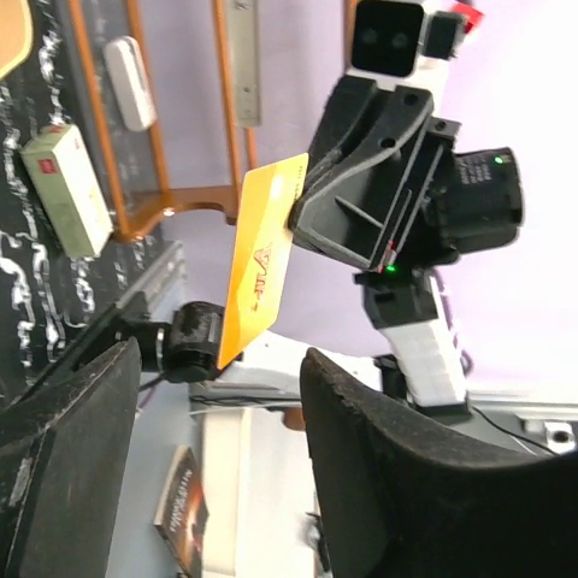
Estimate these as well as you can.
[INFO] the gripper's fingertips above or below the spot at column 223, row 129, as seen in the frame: below
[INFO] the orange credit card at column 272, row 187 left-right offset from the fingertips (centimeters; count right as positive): +2
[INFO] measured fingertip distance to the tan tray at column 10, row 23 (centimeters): 32
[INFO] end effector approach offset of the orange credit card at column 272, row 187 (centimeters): 6
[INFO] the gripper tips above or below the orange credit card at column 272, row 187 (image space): below
